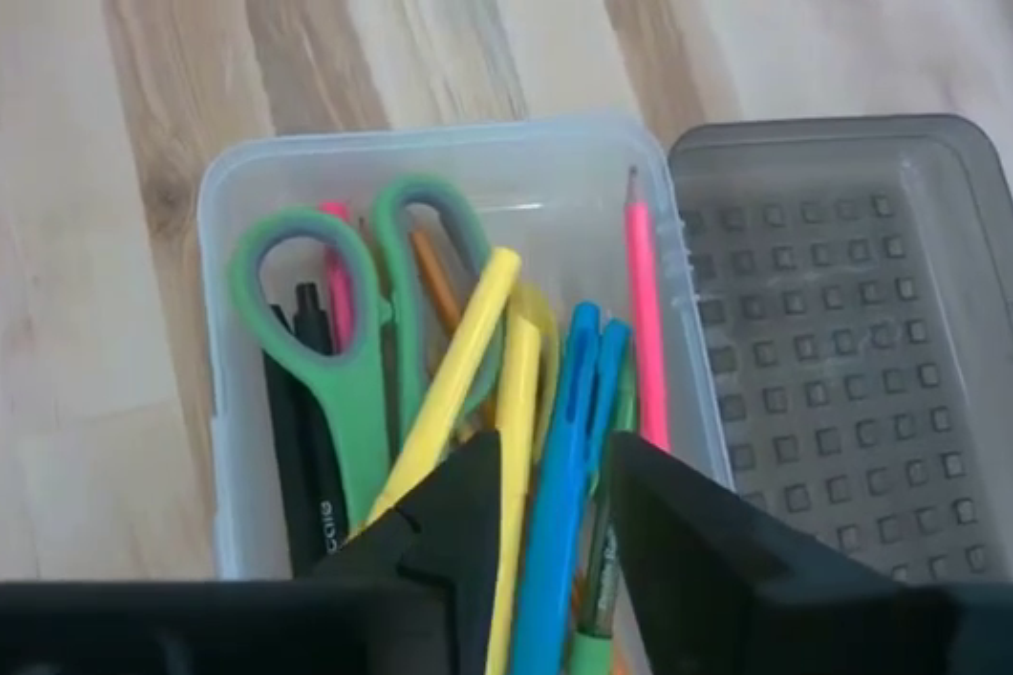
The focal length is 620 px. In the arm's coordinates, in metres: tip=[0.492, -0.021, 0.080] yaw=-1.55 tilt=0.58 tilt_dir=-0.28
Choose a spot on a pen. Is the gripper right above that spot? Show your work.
Pen: pixel (595, 350)
Where the gripper would land: (477, 461)
Offset right in the image: about 0.031 m
Offset up in the image: about 0.032 m
Image right, in the arm's axes = (cos(yaw), sin(yaw)) = (cos(-1.55), sin(-1.55)) = (0.021, -1.000)
Image up, in the arm's axes = (-sin(yaw), cos(yaw)) = (1.000, 0.021)
Move = offset right * image right + offset up * image up = 0.031 * (0.021, -1.000) + 0.032 * (1.000, 0.021) = (0.033, -0.030) m
Target = tip + move = (0.492, -0.021) + (0.033, -0.030) = (0.525, -0.051) m
Distance to move = sqrt(0.033^2 + (-0.030)^2) = 0.045 m
Lined up (within 0.02 m)? 0.045 >= 0.02, so no
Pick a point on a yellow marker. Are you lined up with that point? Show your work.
Yellow marker: pixel (429, 433)
Where the gripper would land: (477, 461)
Offset right in the image: about -0.018 m
Offset up in the image: about 0.007 m
Image right, in the arm's axes = (cos(yaw), sin(yaw)) = (cos(-1.55), sin(-1.55)) = (0.021, -1.000)
Image up, in the arm's axes = (-sin(yaw), cos(yaw)) = (1.000, 0.021)
Move = offset right * image right + offset up * image up = -0.018 * (0.021, -1.000) + 0.007 * (1.000, 0.021) = (0.007, 0.018) m
Target = tip + move = (0.492, -0.021) + (0.007, 0.018) = (0.499, -0.003) m
Distance to move = sqrt(0.007^2 + 0.018^2) = 0.019 m
Lined up (within 0.02 m)? 0.019 < 0.02, so yes
